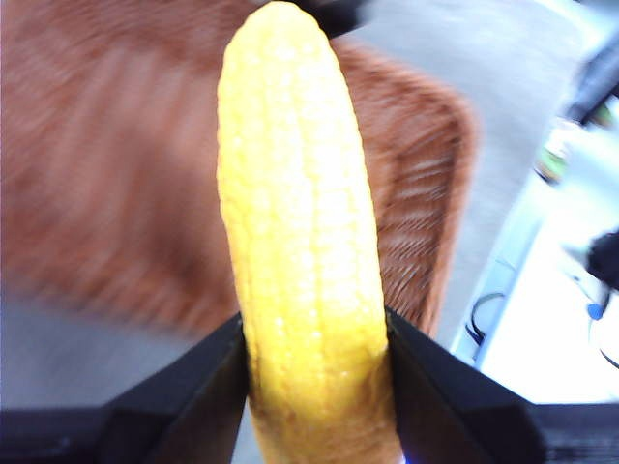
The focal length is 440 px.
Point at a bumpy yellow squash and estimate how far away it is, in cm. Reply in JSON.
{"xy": [301, 243], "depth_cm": 9.7}
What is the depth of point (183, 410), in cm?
7.8
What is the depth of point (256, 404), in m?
0.111
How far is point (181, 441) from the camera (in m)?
0.078
